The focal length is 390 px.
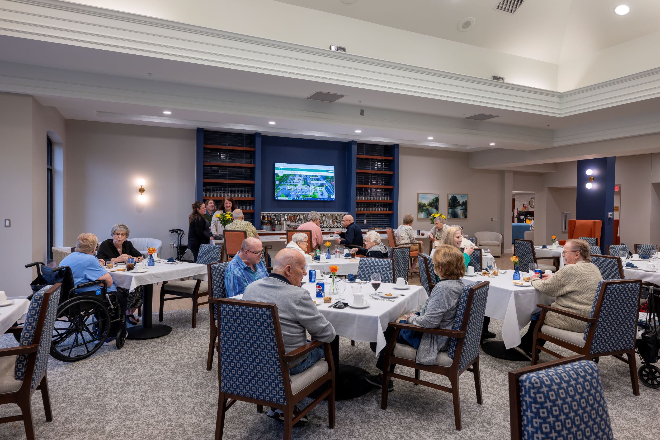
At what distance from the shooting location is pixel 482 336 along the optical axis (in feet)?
15.1

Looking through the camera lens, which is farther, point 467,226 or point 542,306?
point 467,226

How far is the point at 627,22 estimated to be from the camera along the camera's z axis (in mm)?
7184

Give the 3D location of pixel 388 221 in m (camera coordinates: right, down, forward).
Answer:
(1.75, 0.05, 11.64)

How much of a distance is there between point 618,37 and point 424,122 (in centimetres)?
390

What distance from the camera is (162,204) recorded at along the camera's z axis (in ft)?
30.3

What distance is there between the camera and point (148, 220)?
9.12 metres

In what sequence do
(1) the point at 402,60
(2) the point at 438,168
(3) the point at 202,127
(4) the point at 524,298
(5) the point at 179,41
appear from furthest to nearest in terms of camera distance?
(2) the point at 438,168, (3) the point at 202,127, (1) the point at 402,60, (5) the point at 179,41, (4) the point at 524,298

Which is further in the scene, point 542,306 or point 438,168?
point 438,168

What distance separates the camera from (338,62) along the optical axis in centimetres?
627

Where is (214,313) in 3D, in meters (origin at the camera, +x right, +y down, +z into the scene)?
(-1.08, 0.87, 3.63)

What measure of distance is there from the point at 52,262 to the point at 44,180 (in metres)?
1.36

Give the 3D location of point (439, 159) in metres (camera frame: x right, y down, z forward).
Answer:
(3.54, -1.97, 12.57)

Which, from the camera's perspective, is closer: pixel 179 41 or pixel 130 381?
pixel 130 381

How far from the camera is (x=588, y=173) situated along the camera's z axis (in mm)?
10789

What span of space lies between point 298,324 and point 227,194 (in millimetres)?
7687

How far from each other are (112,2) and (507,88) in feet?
22.7

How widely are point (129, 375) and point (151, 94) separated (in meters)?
4.62

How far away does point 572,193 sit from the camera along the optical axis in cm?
1576

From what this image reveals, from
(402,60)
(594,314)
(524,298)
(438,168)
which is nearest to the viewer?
(594,314)

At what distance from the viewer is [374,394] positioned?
10.8 feet

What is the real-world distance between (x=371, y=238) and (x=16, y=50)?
535cm

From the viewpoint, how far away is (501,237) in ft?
43.4
